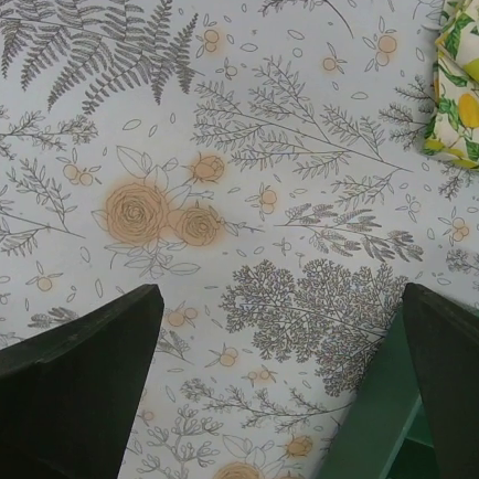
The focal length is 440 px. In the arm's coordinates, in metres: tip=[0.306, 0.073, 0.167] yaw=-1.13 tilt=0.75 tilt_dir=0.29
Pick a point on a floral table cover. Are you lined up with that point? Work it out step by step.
Floral table cover: pixel (202, 132)
Spot straight below the gripper: (253, 236)
Error right in the picture ≈ -0.033 m
Error up in the picture ≈ 0.069 m
Picture right, in the arm's axes = (cos(yaw), sin(yaw)) = (cos(-1.13), sin(-1.13)) = (0.427, -0.904)
Picture up, in the arm's axes = (-sin(yaw), cos(yaw)) = (0.904, 0.427)
Move = error right * picture right + error up * picture up = -0.033 * (0.427, -0.904) + 0.069 * (0.904, 0.427) = (0.048, 0.059) m
Goal = tip + move = (0.306, 0.073) + (0.048, 0.059) = (0.354, 0.132) m
Distance to move = sqrt(0.048^2 + 0.059^2) = 0.076 m
Lined up (within 0.02 m)? 0.076 >= 0.02, so no
